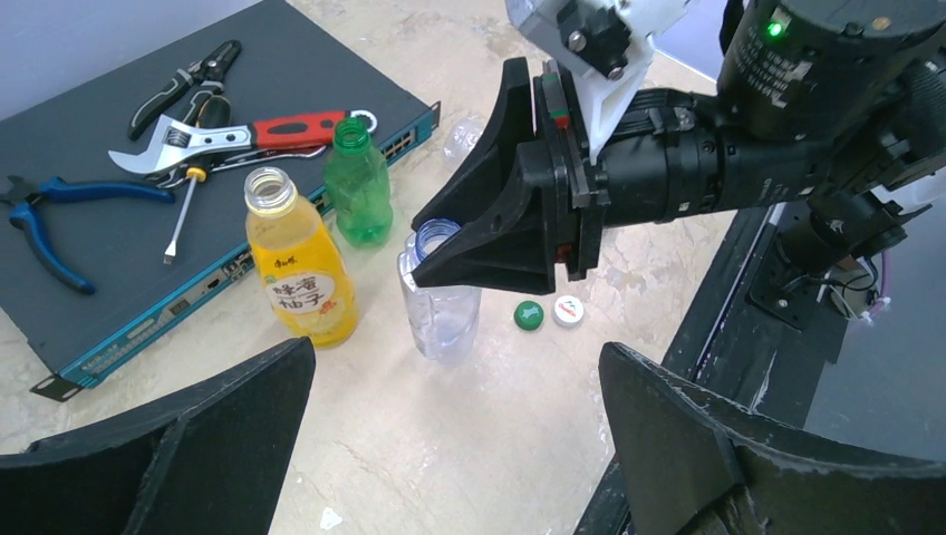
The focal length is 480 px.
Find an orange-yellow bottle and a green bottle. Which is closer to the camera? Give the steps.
Orange-yellow bottle: at (300, 266), depth ≈ 35.0 cm
Green bottle: at (356, 166), depth ≈ 42.0 cm
Depths: 35.0 < 42.0
Closer: orange-yellow bottle
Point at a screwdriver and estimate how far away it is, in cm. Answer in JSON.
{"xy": [214, 110], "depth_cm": 50.2}
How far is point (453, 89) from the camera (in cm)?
65.5
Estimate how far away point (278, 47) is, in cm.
59.1
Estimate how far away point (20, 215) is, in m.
0.43
